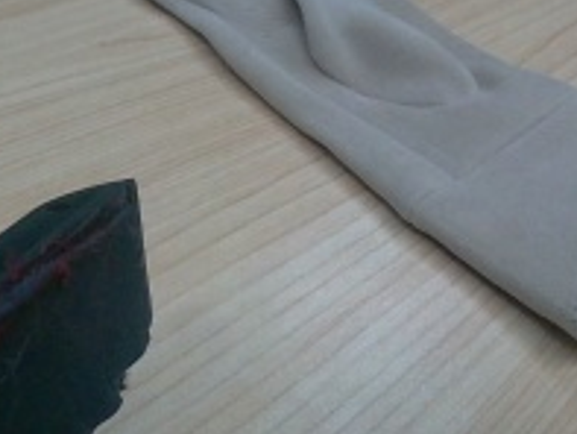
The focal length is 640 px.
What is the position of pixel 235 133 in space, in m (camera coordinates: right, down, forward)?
(-0.016, -0.027, 0.207)

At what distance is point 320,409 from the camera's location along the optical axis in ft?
0.453

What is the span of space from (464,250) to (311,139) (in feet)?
0.215

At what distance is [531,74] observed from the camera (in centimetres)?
21.7

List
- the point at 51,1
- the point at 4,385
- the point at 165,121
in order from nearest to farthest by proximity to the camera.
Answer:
the point at 4,385
the point at 165,121
the point at 51,1

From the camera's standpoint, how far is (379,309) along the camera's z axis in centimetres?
15.6

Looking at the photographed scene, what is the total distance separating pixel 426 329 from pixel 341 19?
125mm

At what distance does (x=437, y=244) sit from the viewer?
171 millimetres

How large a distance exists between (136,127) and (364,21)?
87 millimetres

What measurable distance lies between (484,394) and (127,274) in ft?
0.291

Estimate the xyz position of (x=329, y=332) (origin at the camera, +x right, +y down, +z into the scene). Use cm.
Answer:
(1.0, 2.7, 15.2)

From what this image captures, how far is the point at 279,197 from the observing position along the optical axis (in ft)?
0.607

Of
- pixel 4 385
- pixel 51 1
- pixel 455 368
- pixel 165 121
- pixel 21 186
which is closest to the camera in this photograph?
pixel 4 385

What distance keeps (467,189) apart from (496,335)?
1.93 inches

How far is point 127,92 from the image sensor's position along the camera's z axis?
0.223 meters

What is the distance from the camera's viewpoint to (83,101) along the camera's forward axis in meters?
0.219

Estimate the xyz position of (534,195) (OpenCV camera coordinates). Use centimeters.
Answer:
(7.1, -0.6, 17.6)

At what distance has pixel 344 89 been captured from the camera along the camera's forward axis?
8.82 inches

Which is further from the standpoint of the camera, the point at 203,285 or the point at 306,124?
the point at 306,124

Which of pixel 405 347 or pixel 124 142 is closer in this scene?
pixel 405 347

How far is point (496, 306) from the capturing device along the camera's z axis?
0.156 meters

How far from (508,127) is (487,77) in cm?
2.9

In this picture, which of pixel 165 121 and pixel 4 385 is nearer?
pixel 4 385
